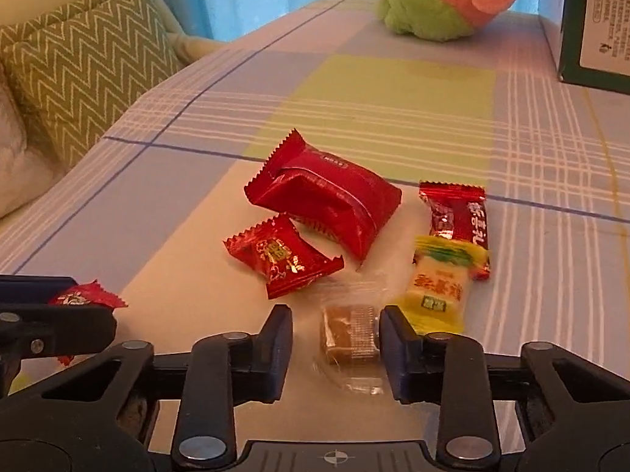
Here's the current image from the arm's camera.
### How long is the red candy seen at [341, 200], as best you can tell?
62 millimeters

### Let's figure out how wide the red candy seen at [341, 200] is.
34 millimeters

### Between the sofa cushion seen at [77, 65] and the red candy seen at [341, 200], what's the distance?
902 millimeters

